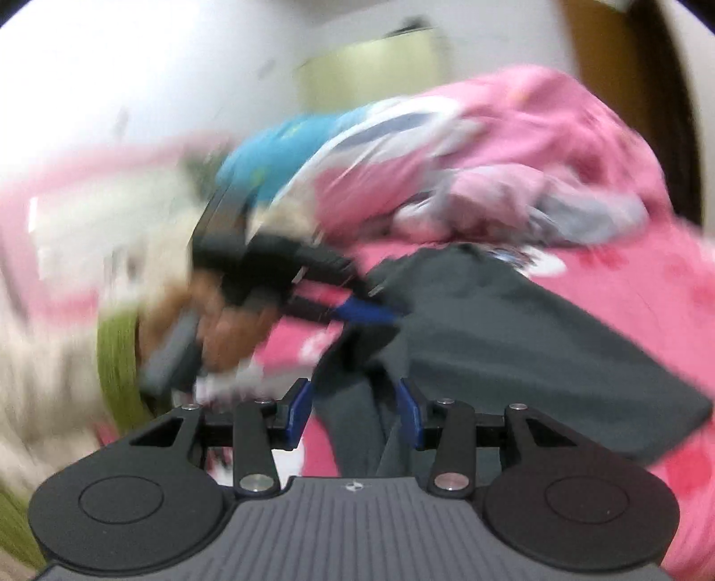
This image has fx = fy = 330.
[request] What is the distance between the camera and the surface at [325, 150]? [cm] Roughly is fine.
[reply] About 75 centimeters from the camera.
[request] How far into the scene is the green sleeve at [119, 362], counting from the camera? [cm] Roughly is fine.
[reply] Approximately 23 centimeters.
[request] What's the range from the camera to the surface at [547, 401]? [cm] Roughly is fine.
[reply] It's about 21 centimeters away.
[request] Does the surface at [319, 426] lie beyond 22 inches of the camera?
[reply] no
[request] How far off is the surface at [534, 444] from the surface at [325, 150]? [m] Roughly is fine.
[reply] They're about 0.81 meters apart.
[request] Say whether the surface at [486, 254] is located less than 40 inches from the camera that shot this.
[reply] yes
